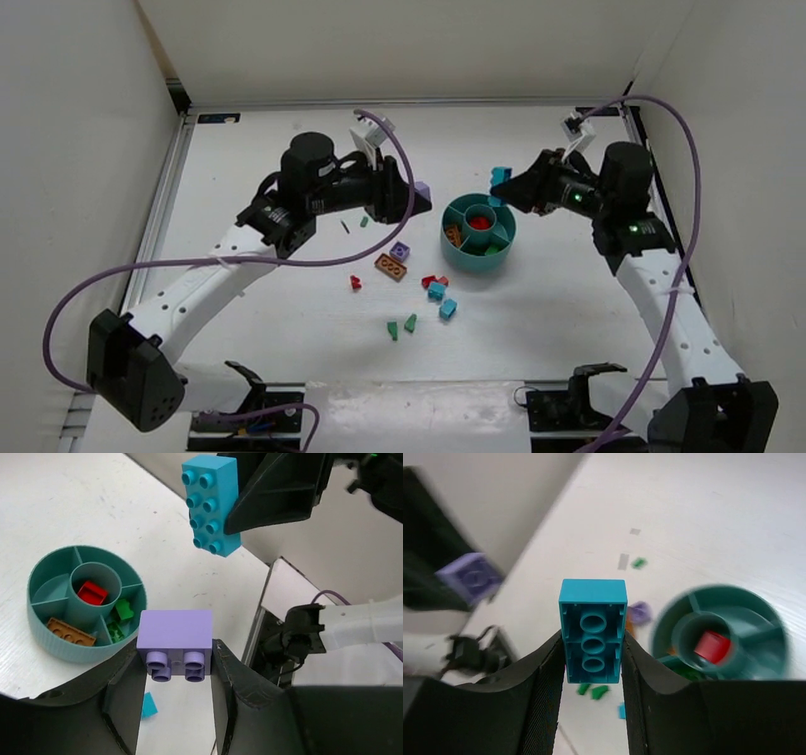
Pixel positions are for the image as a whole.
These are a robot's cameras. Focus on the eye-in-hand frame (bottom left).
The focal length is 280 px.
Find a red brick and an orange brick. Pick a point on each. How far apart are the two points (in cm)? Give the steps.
Red brick: at (92, 591), depth ≈ 36.6 cm
Orange brick: at (70, 631), depth ≈ 37.5 cm
Gap across the image ≈ 6.2 cm
Depth gap = 37.5 − 36.6 = 0.9 cm
Straight-line distance = √(gap across the image² + depth gap²) = √(6.2² + 0.9²) = 6.3 cm
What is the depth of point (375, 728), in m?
0.031
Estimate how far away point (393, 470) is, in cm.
24.2
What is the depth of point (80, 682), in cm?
8.5
